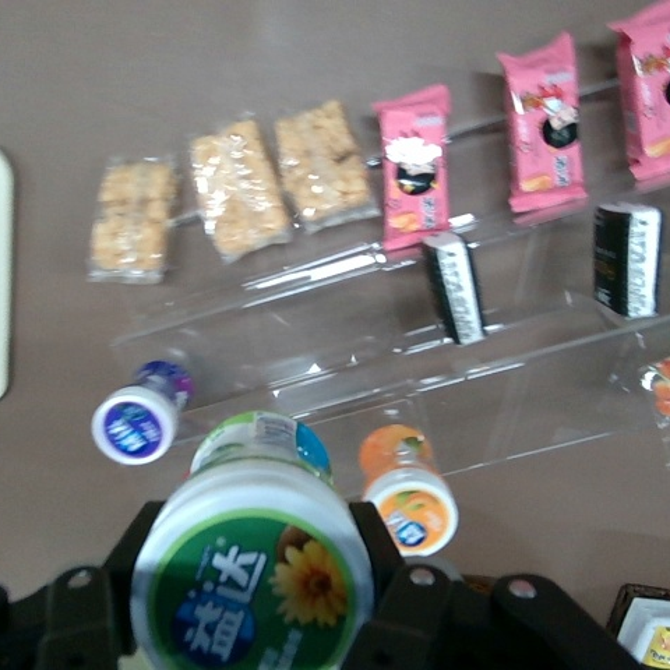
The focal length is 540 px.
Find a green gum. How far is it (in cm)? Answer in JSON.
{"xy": [251, 564], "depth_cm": 11.7}
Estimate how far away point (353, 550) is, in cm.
11.8
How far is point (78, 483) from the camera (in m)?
0.587
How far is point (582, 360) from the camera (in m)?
0.528
